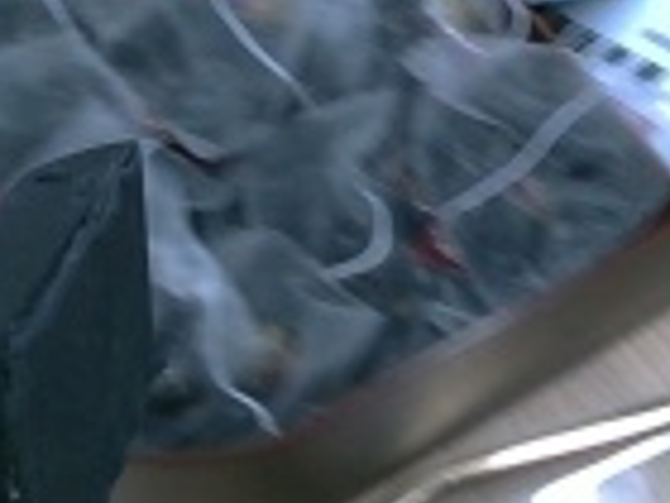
Determine whether the surface at (581, 471) or the surface at (313, 395) is closer to the camera.
1. the surface at (581, 471)
2. the surface at (313, 395)
2
Does the gap between the lens and the surface at (193, 170) exceed 24 cm?
1. Yes
2. No
2
Camera-to-surface at (45, 237) range?
1. 24.6 cm
2. 8.1 cm
3. 14.1 cm
4. 4.6 cm
2
Which is the more distant of the surface at (418, 146) and the surface at (390, 400)?
1. the surface at (390, 400)
2. the surface at (418, 146)
2
Has the surface at (442, 361) got more than 40 cm of space between it and the camera?
1. Yes
2. No
2
Straight-line distance, the surface at (313, 395) to the surface at (45, 237)?
1. 4.3 cm
2. 17.1 cm
3. 8.6 cm
3
Give an estimate of the distance between the surface at (442, 361) and the surface at (193, 170).
1. 5.8 cm
2. 3.1 cm
1
